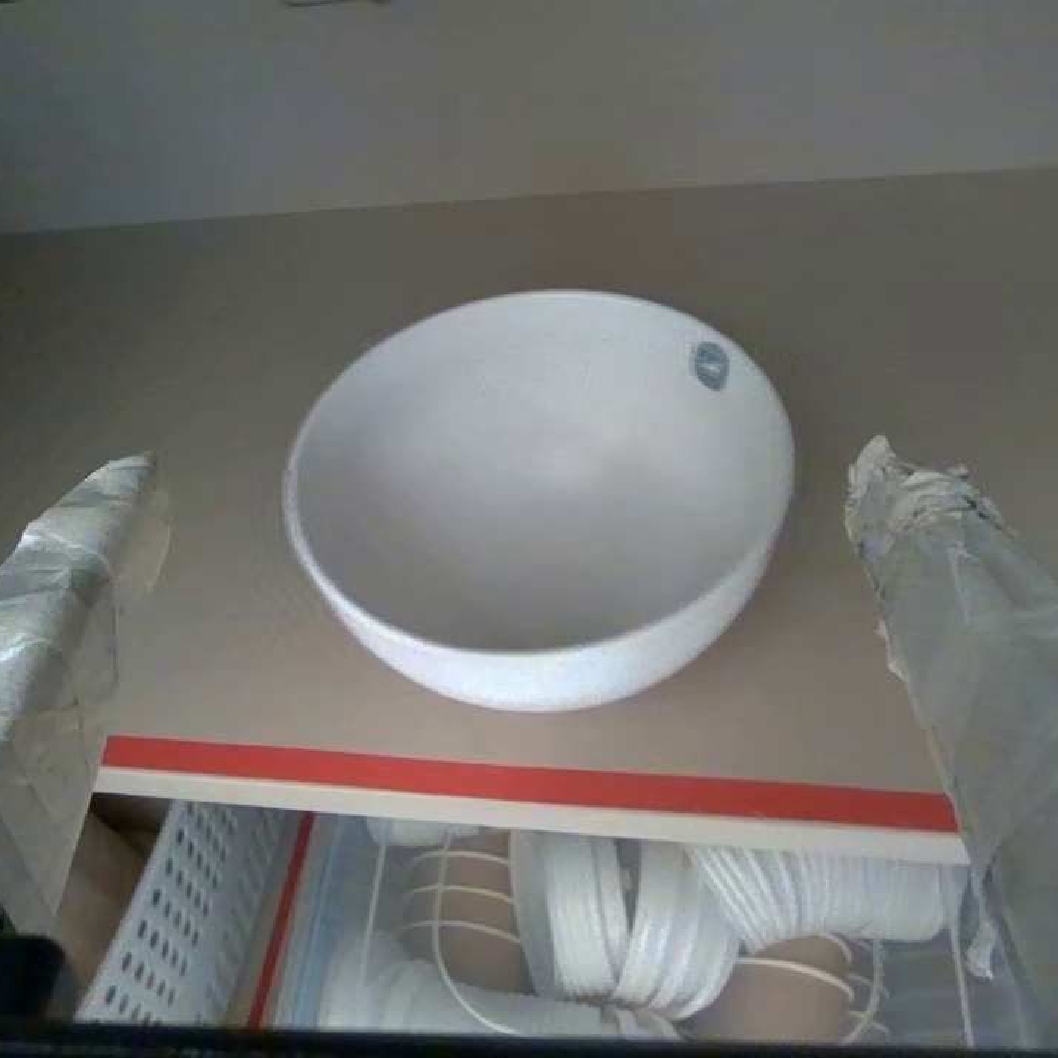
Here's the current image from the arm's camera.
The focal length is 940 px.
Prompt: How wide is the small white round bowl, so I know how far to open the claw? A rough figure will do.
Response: 12 cm

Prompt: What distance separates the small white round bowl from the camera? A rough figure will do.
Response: 28 cm

